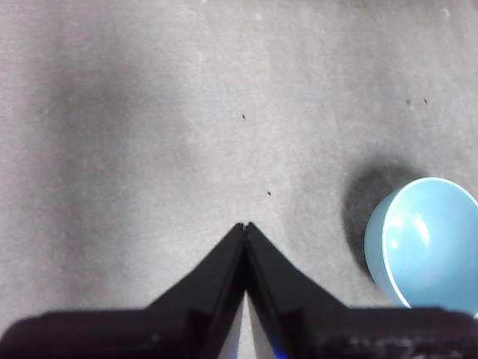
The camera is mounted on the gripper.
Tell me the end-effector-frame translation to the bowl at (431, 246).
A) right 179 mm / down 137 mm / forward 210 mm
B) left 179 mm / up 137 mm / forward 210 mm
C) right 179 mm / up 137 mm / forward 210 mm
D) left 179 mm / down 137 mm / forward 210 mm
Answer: A
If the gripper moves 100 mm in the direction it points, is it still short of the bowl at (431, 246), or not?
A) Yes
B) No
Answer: A
